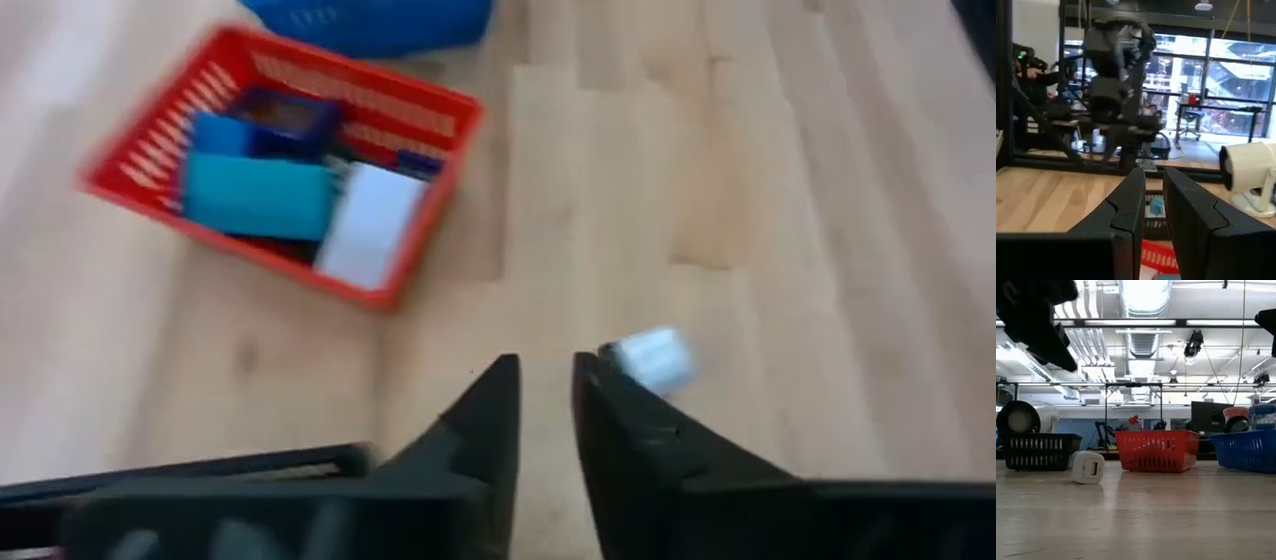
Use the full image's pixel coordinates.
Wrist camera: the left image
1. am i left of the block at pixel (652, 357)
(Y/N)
Y.
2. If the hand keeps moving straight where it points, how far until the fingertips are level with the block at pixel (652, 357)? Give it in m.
Roughly 0.104 m.
